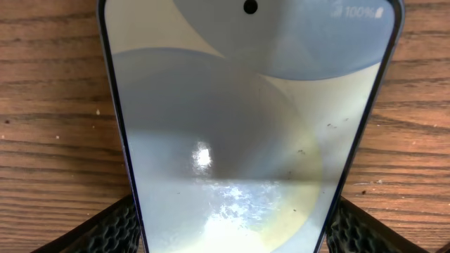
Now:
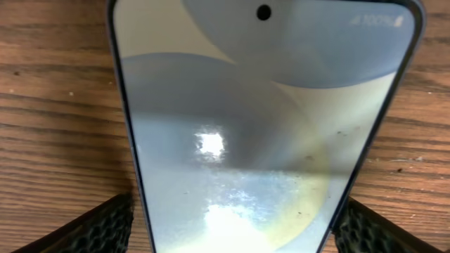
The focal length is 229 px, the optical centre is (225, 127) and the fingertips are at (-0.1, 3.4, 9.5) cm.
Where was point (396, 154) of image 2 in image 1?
[358, 178]
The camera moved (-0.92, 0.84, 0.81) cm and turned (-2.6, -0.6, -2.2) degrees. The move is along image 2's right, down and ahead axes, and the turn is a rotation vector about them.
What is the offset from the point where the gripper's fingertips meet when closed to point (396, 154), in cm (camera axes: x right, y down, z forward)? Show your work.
Match in image 1: (358, 178)
Lens distortion: small
Corrected for the turn = (358, 178) rotated by (2.6, 0.6, 2.2) degrees = (358, 173)
Shift in x = 358 - 396 = -38 px
Pixels from centre = 358 - 225 = 133 px
Depth = (focal length * move right - pixels from centre * move ahead) / shift = (229 * (-0.92) - 133 * 0.81) / (-38) = (-210.68 - 107.73) / (-38) = -318.41 / (-38) = 8.4 cm
Right of the camera = (x - centre x) * depth / focal length = (396 - 225) * 8.4 / 229 = 6.3 cm
Down from the camera = (y - centre y) * depth / focal length = (154 - 127) * 8.4 / 229 = 1.0 cm
From the fingertips = (right, down, depth) - fingertips = (6.3, 1.0, 8.4) - (-0.1, 3.4, 9.5) = (6.4, -2.4, -1.1) cm
Would the fingertips close on that exact spot? no
